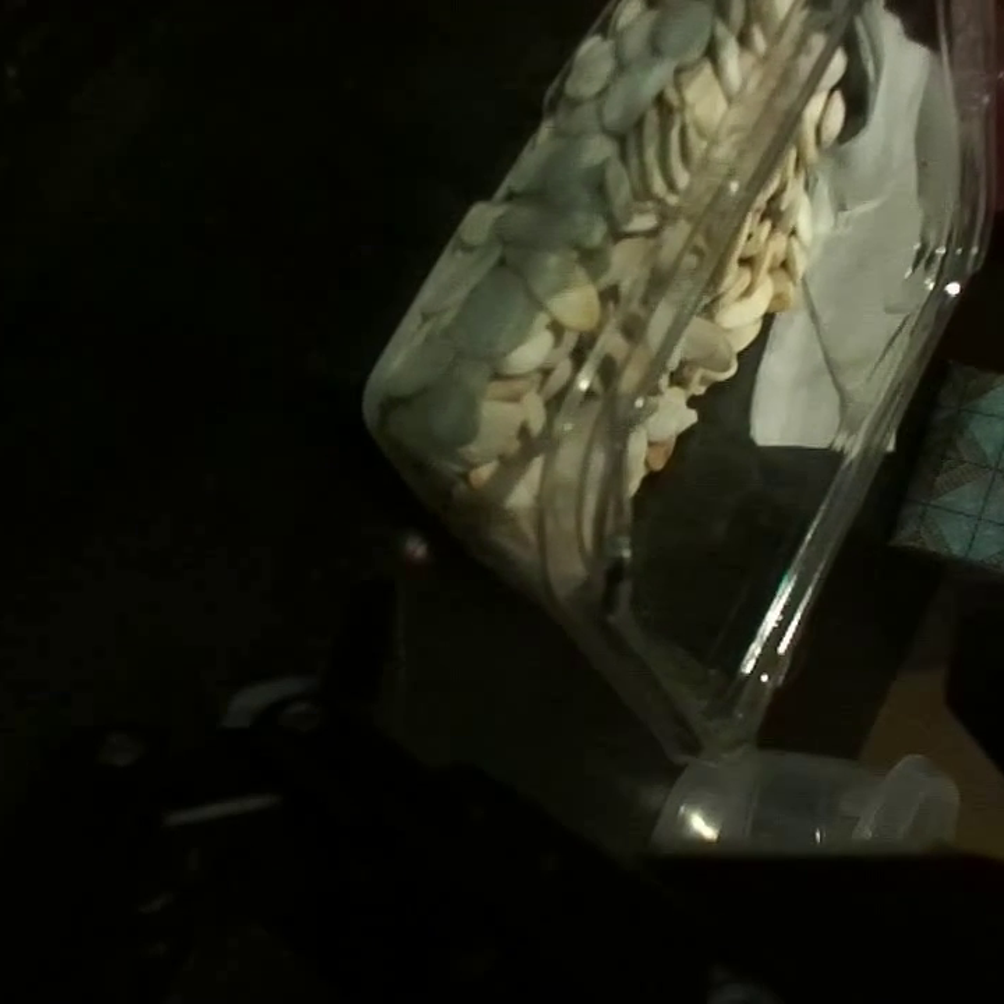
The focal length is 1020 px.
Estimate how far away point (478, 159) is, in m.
0.208
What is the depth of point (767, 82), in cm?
22.1
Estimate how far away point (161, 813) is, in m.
0.100
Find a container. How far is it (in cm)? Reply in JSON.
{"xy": [767, 803], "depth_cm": 38.0}
